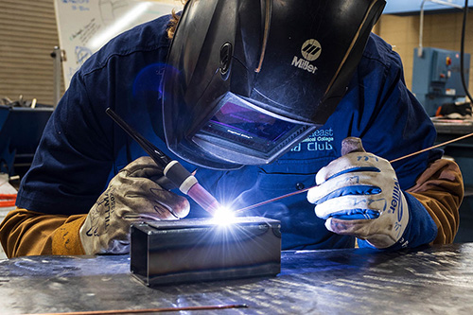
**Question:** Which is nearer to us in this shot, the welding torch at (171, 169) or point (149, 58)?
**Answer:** Looks like the welding torch at (171, 169).

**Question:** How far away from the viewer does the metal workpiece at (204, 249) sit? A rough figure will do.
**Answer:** The camera is 77 cm from the metal workpiece at (204, 249).

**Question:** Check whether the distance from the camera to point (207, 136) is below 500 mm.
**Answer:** Nope

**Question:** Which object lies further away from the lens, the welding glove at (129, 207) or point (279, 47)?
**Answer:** I think the welding glove at (129, 207).

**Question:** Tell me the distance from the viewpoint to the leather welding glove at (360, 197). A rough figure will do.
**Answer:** It's about 88 cm away.

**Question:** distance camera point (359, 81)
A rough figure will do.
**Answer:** Roughly 111 cm from the viewpoint.

